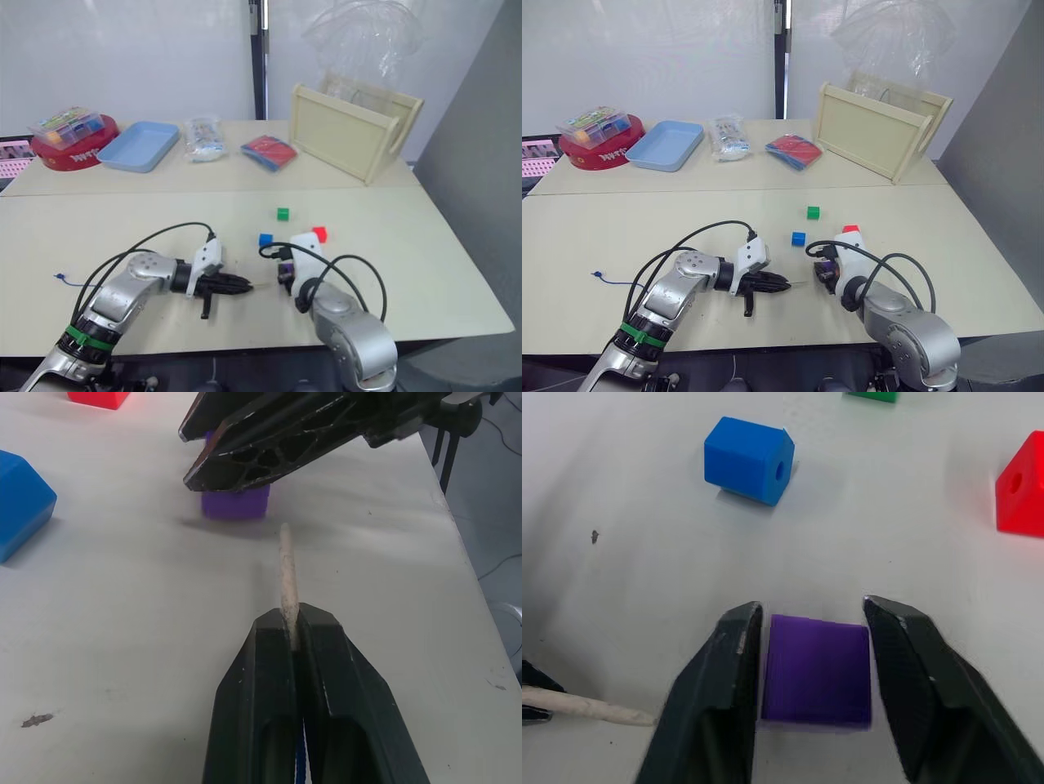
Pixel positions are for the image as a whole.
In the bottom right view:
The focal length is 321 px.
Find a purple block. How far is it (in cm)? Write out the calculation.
Position in the image: (817, 670)
Opposite edges: (765, 667), (869, 676)
Size in the image = sqrt((869 - 765)^2 + (676 - 667)^2) = 104 px
Real size: about 2.9 cm
Distance = focal length * real size / size in the image = 321 * 2.9 / 104 = 9.0 cm
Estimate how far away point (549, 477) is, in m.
0.169
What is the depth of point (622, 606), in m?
0.131
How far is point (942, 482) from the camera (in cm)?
14.7
